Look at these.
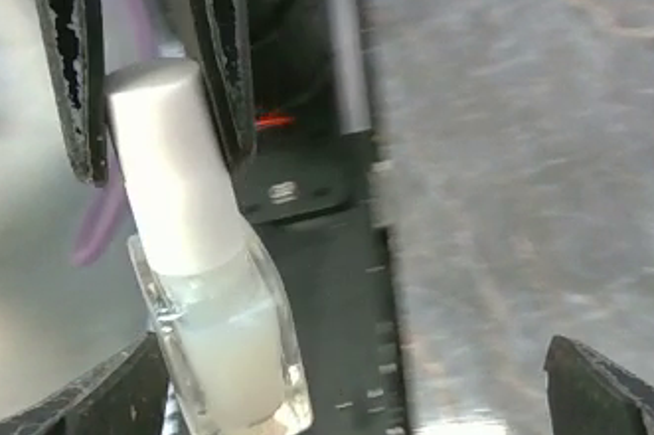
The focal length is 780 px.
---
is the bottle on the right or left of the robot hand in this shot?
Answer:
Left
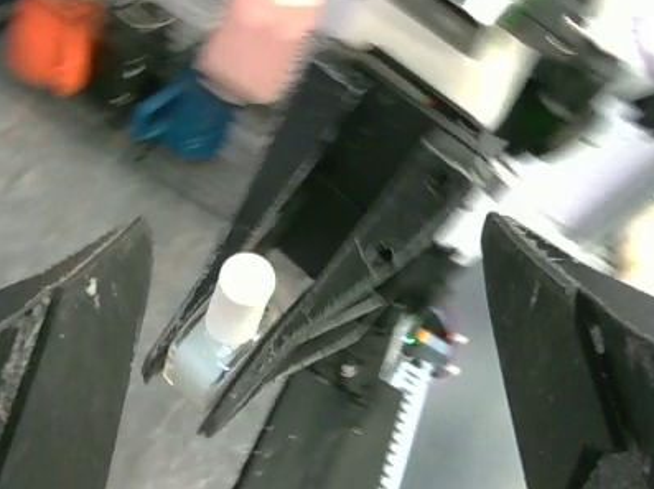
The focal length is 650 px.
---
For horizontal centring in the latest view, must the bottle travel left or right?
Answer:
Right
